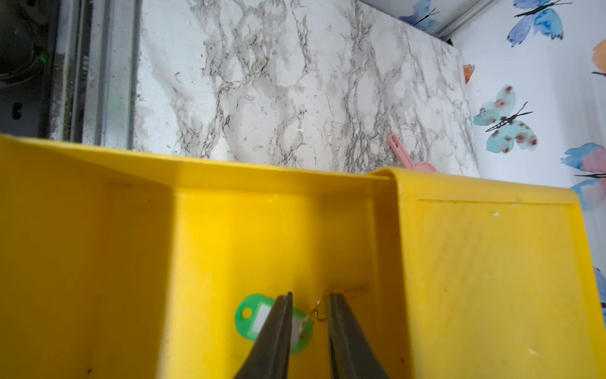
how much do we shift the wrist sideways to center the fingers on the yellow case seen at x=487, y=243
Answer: right: 9.6cm
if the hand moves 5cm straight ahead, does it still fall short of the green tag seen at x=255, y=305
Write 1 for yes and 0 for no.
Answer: 0
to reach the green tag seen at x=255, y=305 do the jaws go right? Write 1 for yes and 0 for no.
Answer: 0
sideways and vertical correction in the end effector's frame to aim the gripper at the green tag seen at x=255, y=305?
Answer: left: 3.2cm, down: 3.4cm
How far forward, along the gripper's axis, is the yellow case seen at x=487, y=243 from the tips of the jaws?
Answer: 2.7cm
